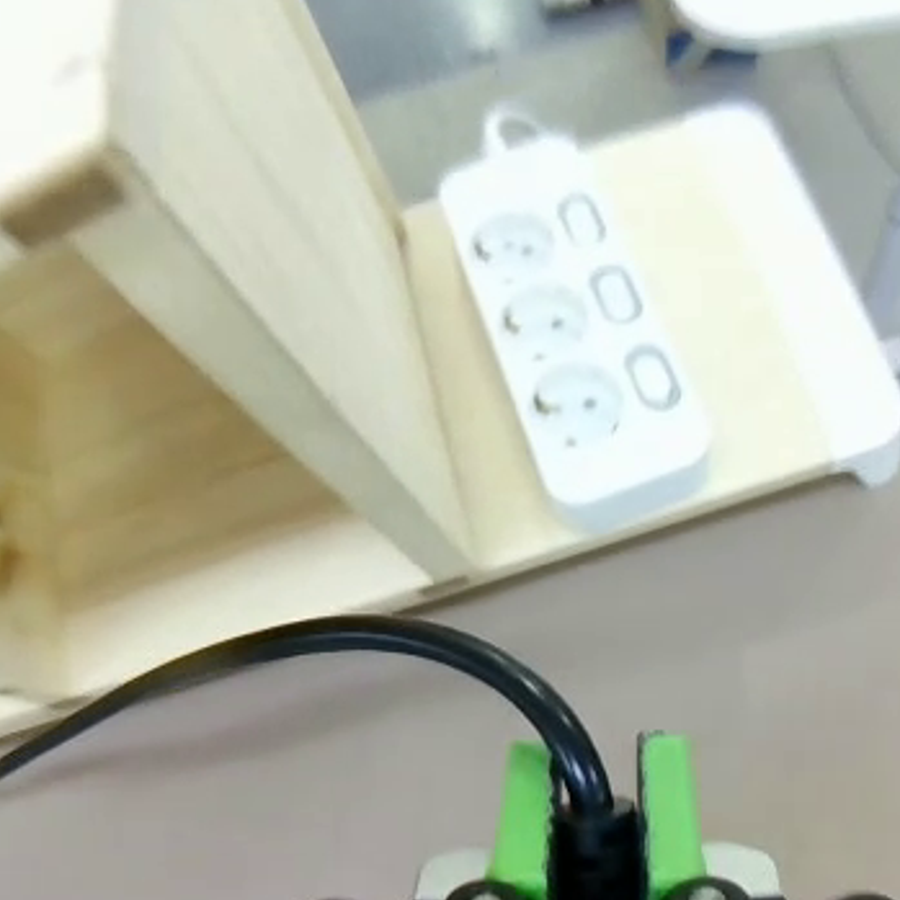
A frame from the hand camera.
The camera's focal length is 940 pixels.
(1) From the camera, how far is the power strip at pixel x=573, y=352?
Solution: 37.9 cm.
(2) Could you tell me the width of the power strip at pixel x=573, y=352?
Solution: 6.7 cm.
